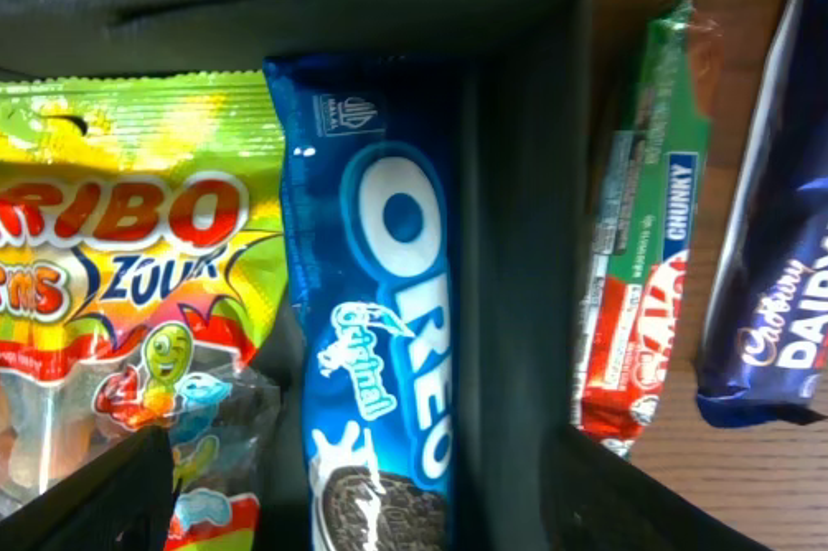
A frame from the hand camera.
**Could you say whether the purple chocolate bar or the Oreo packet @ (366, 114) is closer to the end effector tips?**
Nearer: the Oreo packet

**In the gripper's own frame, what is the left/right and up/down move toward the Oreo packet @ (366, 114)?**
Right by 0.4 cm, then up by 5.2 cm

